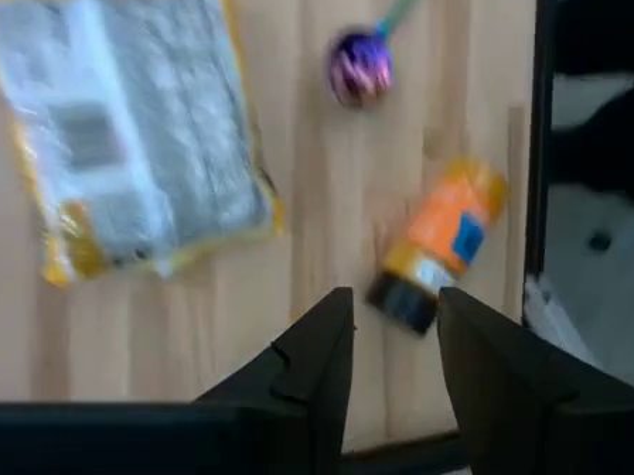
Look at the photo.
**Find the true width of the orange spice bottle at (439,242). Measure in centimetres.**
4.5 centimetres or so.

**How far is the yellow ramen packet at (128,127) from the orange spice bottle at (439,242)? Measure in centimetres.**
I'd say 17.2 centimetres.

**What is the distance between the camera and the yellow ramen packet at (128,127)? Measure in centimetres.**
Approximately 20.1 centimetres.

**How long does the orange spice bottle at (439,242) measure from end to end? Measure in centimetres.**
Around 11.1 centimetres, longest side.

